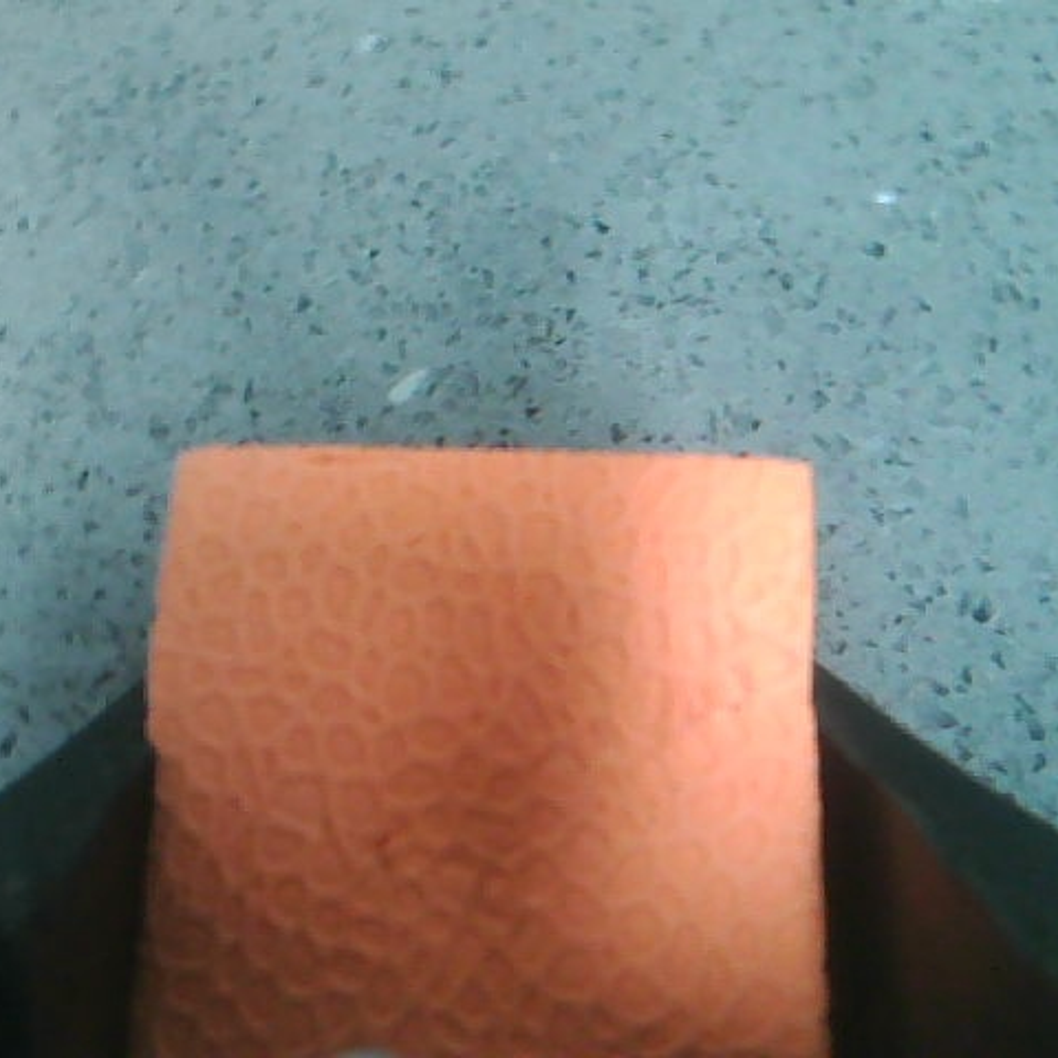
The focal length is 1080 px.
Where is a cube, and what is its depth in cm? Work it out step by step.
Pixel: (479, 752)
Edge pixels: (155, 752), (818, 752)
Apparent size = 818 - 155 = 663 px
Physical size ≈ 5.6 cm
Distance from the camera = focal length * physical size / apparent size = 1080 * 5.6 / 663 = 9.1 cm
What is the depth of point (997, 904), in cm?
7.0
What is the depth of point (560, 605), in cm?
9.3
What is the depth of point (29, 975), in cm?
7.3
